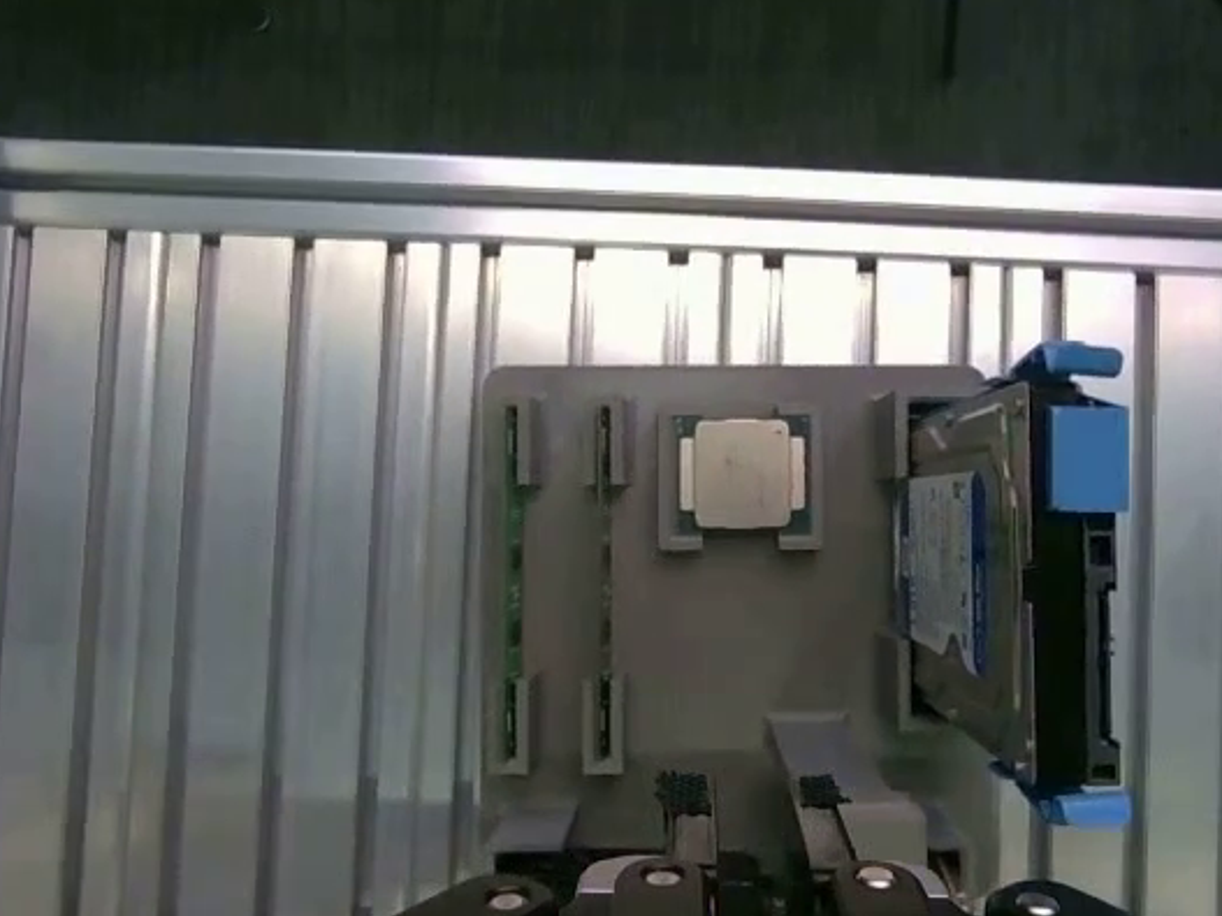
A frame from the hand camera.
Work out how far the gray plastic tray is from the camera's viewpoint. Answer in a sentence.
The gray plastic tray sits about 14.6 inches away.

